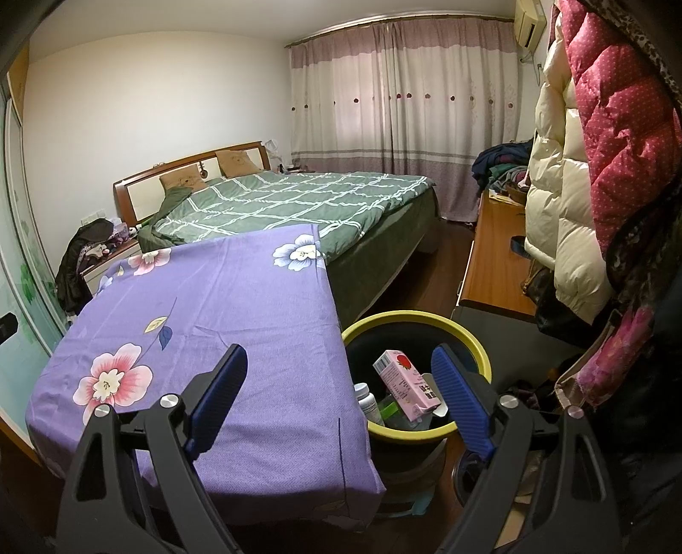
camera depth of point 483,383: 3.2 inches
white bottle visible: Yes
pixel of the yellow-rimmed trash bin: 416,318
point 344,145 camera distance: 120.2 inches
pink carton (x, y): 405,384
